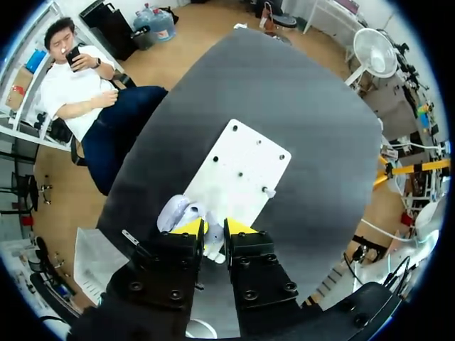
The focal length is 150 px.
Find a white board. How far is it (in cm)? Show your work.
Location: (228, 184)
Edge pixels: (206, 157), (267, 196)
Size in the image = √((267 - 206)² + (196 - 157)²) = 72 px
Actual size ≈ 15.3 cm
Distance from the camera = focal length × actual size / size in the image = 150 × 15.3 / 72 = 31.9 cm
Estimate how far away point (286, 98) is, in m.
0.332
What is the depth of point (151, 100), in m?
0.623
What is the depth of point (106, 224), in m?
0.327
